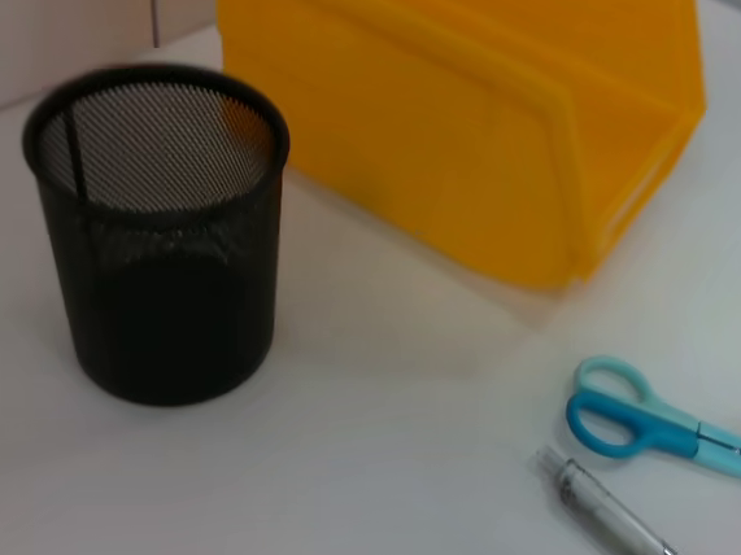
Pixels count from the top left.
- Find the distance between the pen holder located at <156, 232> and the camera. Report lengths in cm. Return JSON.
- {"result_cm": 24.1}
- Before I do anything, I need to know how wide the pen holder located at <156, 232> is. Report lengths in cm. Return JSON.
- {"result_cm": 7.9}
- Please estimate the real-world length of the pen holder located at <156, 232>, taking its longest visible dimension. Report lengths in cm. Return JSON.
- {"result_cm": 12.7}
